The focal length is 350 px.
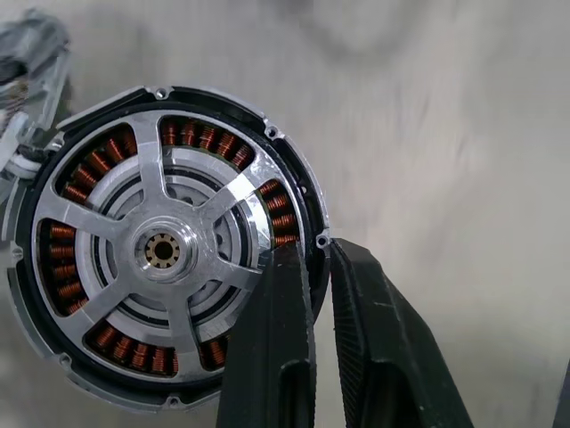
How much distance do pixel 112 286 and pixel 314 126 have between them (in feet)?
0.334

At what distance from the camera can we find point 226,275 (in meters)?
0.096

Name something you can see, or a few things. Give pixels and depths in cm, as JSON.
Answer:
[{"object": "motor housing", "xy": [65, 260], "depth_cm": 10.1}, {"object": "spoked rotor", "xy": [165, 250], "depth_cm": 9.7}]

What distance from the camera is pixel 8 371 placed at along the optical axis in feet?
0.410

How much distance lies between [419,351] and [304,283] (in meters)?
0.026

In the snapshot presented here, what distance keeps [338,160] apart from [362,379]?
0.354ft

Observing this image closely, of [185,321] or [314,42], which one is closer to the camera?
[185,321]

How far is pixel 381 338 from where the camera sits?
6.1cm

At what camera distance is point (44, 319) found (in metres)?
0.099

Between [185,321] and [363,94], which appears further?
[363,94]

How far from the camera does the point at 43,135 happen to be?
0.390ft

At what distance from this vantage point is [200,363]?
9.7cm

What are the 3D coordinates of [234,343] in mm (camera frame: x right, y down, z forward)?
(-9, 23, 62)

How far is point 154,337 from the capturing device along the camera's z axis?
97 millimetres

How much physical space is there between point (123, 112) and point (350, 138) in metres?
0.094

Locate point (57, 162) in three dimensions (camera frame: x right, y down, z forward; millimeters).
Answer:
(-65, -15, 99)

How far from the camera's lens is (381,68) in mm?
158

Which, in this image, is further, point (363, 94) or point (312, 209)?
point (363, 94)
